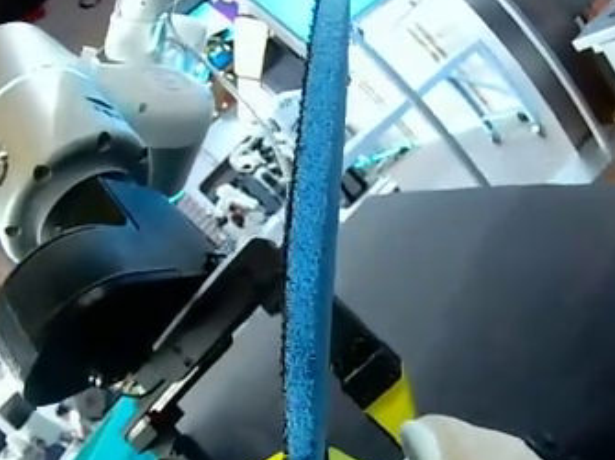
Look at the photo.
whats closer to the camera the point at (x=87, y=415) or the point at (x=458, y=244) point at (x=458, y=244)
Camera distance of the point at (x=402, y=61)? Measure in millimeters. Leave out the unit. 3717
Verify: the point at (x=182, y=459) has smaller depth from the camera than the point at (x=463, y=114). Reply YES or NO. YES.
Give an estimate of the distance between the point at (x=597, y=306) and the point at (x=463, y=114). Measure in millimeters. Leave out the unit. 3373
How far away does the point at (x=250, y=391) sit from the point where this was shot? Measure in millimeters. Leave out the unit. 562
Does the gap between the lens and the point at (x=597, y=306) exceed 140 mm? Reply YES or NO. YES.
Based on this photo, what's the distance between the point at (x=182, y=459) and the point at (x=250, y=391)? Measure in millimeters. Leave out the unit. 428
